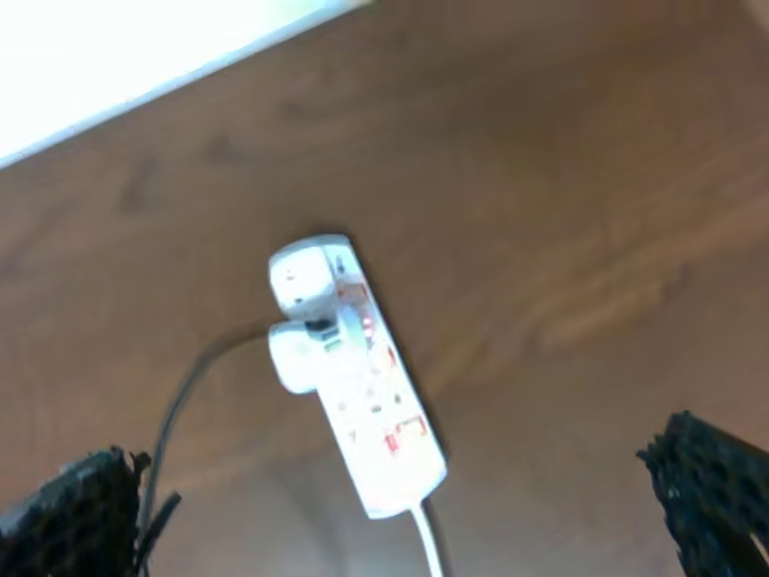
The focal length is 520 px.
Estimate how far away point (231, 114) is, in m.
0.48
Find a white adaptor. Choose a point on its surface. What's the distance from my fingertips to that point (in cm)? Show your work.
Where the fingertips would meet: at (375, 477), depth ≈ 9.5 cm
White adaptor: at (337, 359), depth ≈ 36.1 cm
Forward = object depth - fingertip depth = 36.1 - 9.5 = 26.6 cm
Right of the fingertips ≈ -2.7 cm
Down from the fingertips ≈ 1.6 cm
Total distance = sqrt(forward^2 + right^2 + down^2) = sqrt(26.6^2 + (-2.7)^2 + 1.6^2) = 26.8 cm
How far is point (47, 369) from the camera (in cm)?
44.4
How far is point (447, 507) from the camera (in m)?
0.38
